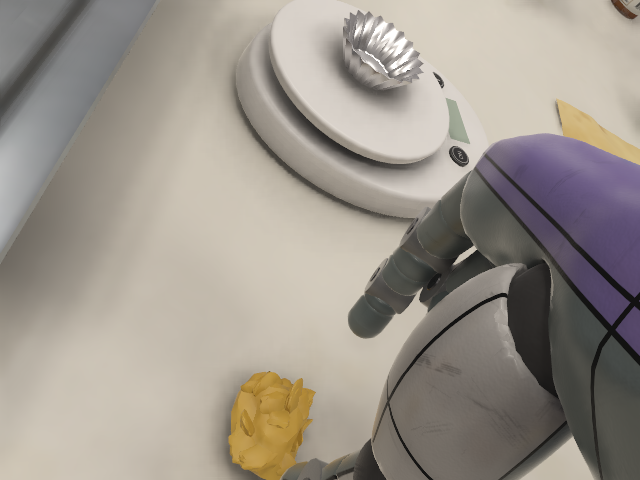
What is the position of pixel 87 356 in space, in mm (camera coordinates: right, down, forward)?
(-82, 41, 201)

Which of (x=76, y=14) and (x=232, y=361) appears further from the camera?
(x=232, y=361)

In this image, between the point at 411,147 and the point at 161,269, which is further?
the point at 411,147

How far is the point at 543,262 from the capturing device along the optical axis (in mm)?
95

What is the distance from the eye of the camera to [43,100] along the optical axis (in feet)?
0.54

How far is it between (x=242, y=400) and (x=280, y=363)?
0.101 feet

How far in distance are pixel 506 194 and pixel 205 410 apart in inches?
5.83

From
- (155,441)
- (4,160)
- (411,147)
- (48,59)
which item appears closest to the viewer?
(4,160)

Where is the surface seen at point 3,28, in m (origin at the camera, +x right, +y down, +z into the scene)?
(-0.106, -0.071, 0.190)

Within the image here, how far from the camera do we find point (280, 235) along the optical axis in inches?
10.68

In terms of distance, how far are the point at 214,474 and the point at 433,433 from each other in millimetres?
133

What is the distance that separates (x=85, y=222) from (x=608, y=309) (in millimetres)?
204

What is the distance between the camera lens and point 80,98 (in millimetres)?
170

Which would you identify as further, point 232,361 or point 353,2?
point 353,2

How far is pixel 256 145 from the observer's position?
29.3cm

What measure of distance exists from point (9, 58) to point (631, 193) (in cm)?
18.7

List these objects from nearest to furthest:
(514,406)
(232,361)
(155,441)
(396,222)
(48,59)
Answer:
(514,406) → (48,59) → (155,441) → (232,361) → (396,222)

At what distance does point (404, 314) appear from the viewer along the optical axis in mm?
285

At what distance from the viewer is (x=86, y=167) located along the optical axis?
0.782 ft

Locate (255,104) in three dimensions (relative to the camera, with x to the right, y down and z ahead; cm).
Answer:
(-3.3, -6.9, 28.9)

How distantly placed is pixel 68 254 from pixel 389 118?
0.560ft

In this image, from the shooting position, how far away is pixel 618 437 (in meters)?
0.06

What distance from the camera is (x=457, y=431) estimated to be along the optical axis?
0.09 m
